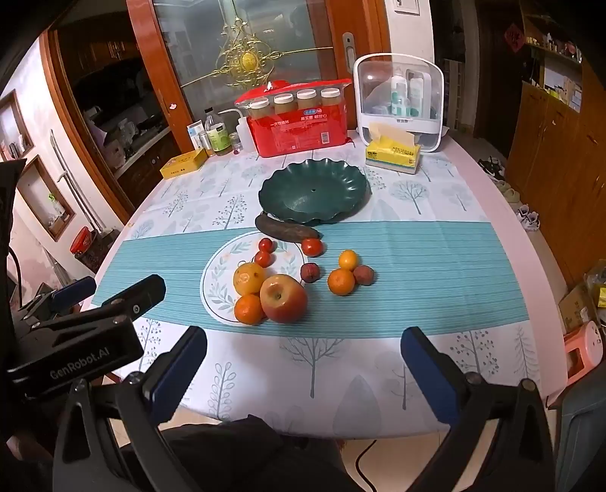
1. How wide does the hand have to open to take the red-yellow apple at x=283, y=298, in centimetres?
approximately 6.6cm
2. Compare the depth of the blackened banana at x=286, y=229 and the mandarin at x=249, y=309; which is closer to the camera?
the mandarin
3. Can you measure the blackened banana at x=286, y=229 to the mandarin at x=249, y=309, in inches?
approximately 6.5in
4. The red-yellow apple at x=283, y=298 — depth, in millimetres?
approximately 302mm
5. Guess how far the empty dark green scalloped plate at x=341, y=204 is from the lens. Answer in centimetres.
approximately 45.5cm
